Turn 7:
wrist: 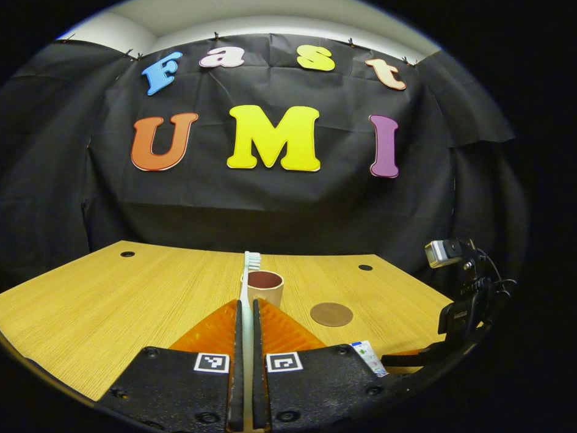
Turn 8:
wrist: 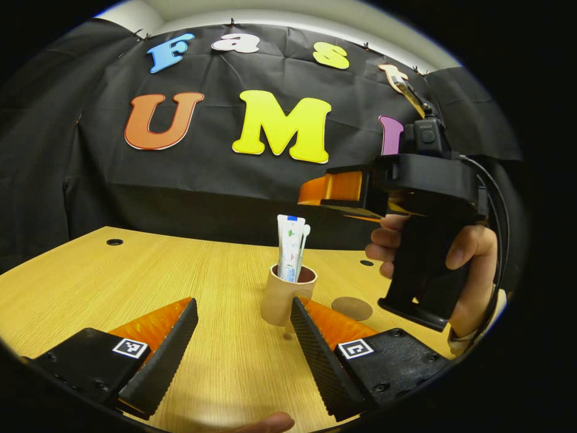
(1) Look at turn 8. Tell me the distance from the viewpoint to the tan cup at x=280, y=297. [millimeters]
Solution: Around 254 mm
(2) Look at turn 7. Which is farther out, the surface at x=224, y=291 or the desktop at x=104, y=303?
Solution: The surface at x=224, y=291
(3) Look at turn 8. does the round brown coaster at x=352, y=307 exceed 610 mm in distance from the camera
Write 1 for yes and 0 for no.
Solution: 0
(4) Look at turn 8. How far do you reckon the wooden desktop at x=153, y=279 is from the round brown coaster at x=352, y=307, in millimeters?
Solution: Around 394 mm
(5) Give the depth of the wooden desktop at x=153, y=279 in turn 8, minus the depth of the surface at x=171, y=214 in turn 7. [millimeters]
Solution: -320 mm
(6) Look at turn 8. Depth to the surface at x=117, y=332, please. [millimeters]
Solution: Around 55 mm
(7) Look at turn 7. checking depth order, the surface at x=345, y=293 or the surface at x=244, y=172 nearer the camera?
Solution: The surface at x=345, y=293
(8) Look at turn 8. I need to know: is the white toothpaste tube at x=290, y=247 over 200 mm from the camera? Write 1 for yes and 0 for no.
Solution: 1
